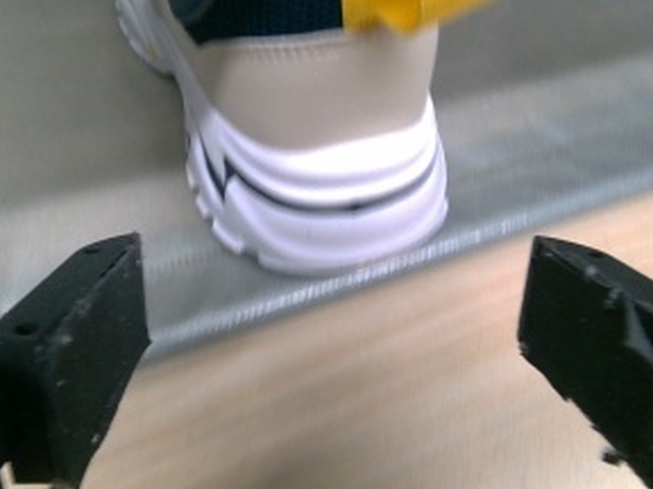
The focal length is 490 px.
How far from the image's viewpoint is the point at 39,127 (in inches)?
6.80

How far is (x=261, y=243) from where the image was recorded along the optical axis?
0.469ft

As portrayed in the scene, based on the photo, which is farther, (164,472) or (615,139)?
(615,139)

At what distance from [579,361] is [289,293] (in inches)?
3.28

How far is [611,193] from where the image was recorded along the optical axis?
18.6 cm

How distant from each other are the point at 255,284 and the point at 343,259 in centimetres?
2.9

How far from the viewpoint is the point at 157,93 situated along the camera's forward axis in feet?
0.613

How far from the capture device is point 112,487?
12.2cm

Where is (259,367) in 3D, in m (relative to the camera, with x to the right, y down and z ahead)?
(-0.020, 0.036, 0.143)

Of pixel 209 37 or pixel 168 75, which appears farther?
pixel 168 75

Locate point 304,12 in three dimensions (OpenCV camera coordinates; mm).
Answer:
(-5, -50, 104)

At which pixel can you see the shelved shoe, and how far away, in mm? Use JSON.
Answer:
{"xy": [320, 136], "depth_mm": 125}

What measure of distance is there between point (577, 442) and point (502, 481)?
0.026 metres

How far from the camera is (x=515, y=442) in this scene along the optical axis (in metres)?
0.141

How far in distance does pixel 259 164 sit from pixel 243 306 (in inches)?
1.69

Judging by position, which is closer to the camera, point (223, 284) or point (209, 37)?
point (209, 37)

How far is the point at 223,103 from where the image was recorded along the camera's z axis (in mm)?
128

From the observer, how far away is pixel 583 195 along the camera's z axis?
0.603ft
